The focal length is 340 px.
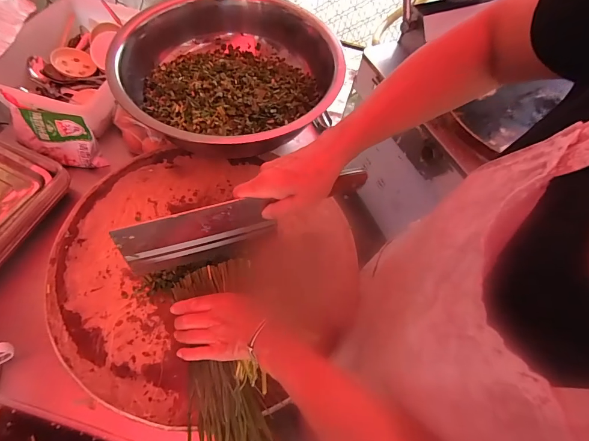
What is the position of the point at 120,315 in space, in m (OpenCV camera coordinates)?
(-0.251, 0.137, 0.481)

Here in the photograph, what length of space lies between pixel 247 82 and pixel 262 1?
0.679 feet

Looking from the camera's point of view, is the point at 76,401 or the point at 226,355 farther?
the point at 76,401

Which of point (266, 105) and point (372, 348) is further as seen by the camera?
point (266, 105)

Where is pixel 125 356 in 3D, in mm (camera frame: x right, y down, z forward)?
(-229, 184, 455)

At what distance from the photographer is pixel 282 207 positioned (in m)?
0.402

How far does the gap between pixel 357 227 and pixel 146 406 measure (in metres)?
1.032

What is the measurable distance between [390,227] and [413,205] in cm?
13.8

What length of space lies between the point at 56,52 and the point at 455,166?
1050 mm

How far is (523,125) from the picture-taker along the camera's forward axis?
3.334 feet

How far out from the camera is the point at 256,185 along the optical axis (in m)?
0.390

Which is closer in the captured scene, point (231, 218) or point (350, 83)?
point (231, 218)

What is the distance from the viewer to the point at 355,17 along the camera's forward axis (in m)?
1.647

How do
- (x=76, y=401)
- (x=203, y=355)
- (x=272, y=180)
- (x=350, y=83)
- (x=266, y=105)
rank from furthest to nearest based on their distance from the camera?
(x=350, y=83) > (x=266, y=105) > (x=76, y=401) > (x=203, y=355) > (x=272, y=180)

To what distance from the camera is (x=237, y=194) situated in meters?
0.399

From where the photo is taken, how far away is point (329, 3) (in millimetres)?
1631

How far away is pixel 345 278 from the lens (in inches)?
22.47

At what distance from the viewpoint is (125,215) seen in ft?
1.832

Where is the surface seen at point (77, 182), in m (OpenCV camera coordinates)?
(-0.458, -0.081, 0.691)

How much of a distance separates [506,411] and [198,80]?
63.3cm

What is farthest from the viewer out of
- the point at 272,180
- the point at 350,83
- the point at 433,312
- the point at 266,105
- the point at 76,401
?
the point at 350,83

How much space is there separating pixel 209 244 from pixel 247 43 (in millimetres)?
522

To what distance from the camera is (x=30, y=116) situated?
1.950 ft
